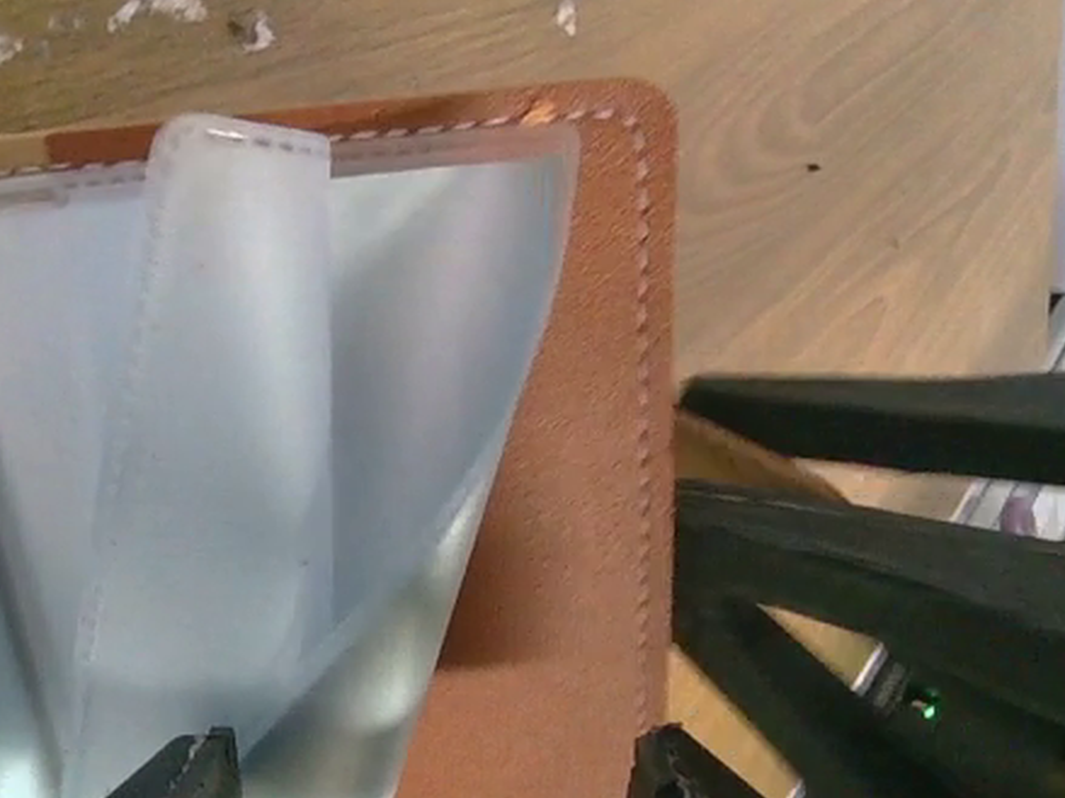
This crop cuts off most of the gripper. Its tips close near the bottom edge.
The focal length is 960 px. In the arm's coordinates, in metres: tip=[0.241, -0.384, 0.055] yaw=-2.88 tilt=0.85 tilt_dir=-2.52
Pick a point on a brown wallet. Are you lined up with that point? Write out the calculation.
Brown wallet: pixel (549, 687)
Going straight down, the gripper lands at: (365, 759)
Offset right in the image ≈ 0.022 m
Offset up in the image ≈ 0.004 m
Image right, in the arm's axes = (cos(yaw), sin(yaw)) = (cos(-2.88), sin(-2.88)) = (-0.966, -0.259)
Image up, in the arm's axes = (-sin(yaw), cos(yaw)) = (0.259, -0.966)
Move = offset right · image right + offset up · image up = 0.022 · (-0.966, -0.259) + 0.004 · (0.259, -0.966) = (-0.020, -0.010) m
New position = tip + move = (0.241, -0.384) + (-0.020, -0.010) = (0.221, -0.394) m
Distance to move = √((-0.020)² + (-0.010)²) = 0.022 m
Lined up (within 0.02 m)? 0.022 ≥ 0.02, so no
